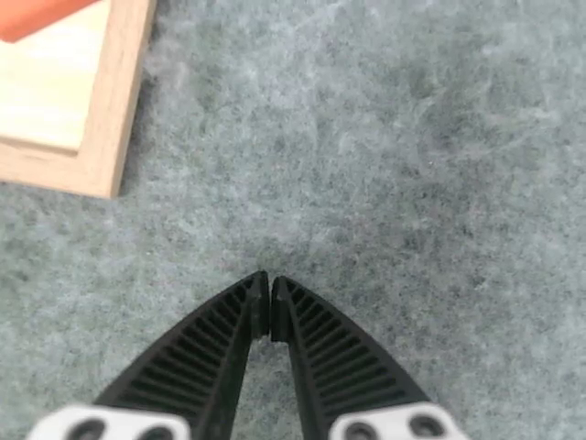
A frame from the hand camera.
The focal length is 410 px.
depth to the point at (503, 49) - 0.154 meters
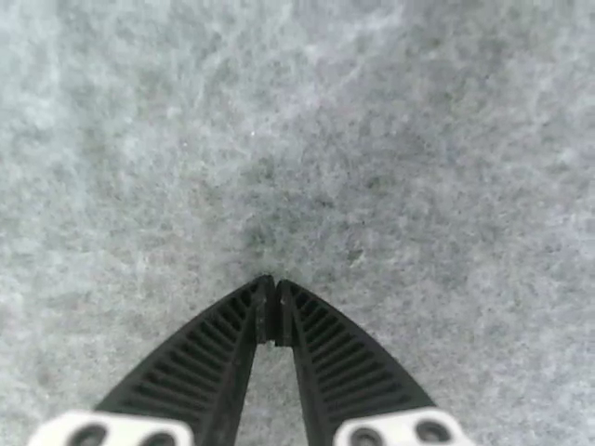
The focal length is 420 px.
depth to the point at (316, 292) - 0.128 meters
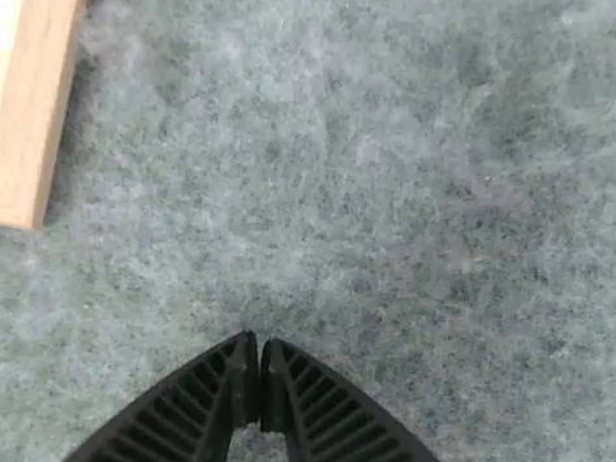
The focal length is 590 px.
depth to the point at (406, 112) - 0.147 meters
